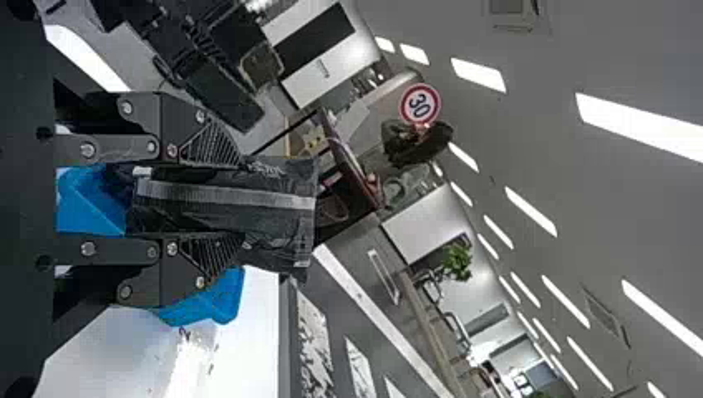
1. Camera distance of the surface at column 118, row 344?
roughly 36.0 cm
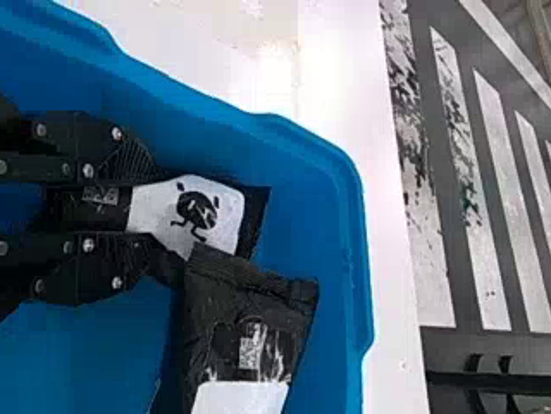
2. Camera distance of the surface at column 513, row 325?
roughly 238.7 cm
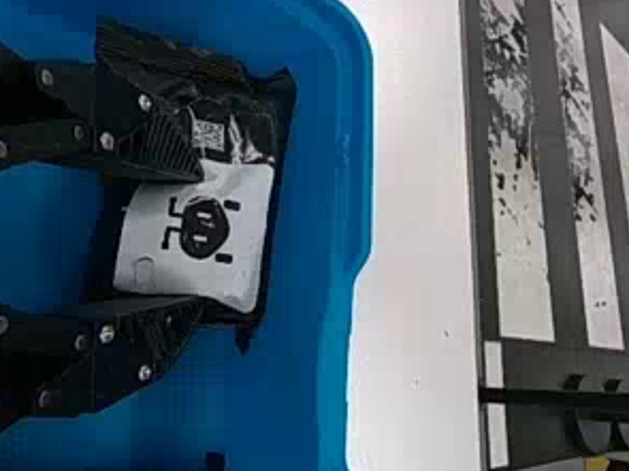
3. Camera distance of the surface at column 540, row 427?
roughly 169.1 cm
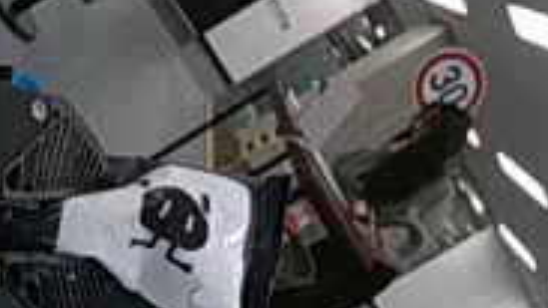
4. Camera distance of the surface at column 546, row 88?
roughly 459.7 cm
